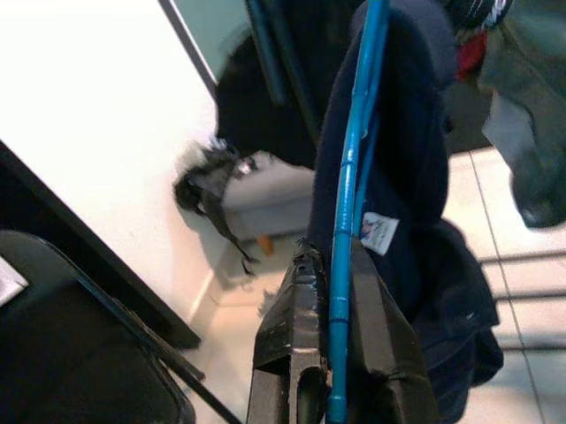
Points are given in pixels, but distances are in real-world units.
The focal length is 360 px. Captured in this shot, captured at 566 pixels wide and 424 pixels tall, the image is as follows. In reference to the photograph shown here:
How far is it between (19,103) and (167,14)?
0.571 metres

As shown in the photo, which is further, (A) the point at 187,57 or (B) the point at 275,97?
(A) the point at 187,57

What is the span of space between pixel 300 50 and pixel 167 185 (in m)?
0.790

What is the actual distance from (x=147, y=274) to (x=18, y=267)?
1.259 feet

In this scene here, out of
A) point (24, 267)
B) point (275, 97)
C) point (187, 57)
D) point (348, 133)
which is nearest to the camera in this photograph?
point (348, 133)

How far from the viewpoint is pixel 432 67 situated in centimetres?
14.1

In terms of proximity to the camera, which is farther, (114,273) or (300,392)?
(114,273)

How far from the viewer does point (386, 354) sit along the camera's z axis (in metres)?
0.061

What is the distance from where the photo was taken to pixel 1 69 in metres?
0.773

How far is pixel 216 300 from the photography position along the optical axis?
115.2cm

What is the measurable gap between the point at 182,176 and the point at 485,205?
901 mm

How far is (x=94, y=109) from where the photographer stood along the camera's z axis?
0.915 metres

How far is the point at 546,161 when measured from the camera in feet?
1.108

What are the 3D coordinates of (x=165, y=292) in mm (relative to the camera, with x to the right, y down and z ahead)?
(-345, 238, 1024)

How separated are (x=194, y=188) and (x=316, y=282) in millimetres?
1030

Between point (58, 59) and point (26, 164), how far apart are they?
27.5 centimetres

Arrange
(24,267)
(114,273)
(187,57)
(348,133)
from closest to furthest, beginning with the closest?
(348,133) → (24,267) → (114,273) → (187,57)

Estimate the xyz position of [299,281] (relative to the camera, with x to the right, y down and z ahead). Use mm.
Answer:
(3, 15, 77)

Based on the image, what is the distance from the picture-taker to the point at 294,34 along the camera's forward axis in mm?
359

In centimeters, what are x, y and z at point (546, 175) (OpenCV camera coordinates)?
(25.0, -3.3, 34.1)

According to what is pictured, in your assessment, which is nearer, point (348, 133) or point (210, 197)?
point (348, 133)

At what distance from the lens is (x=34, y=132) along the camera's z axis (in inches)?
31.71

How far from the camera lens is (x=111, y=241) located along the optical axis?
0.909 metres
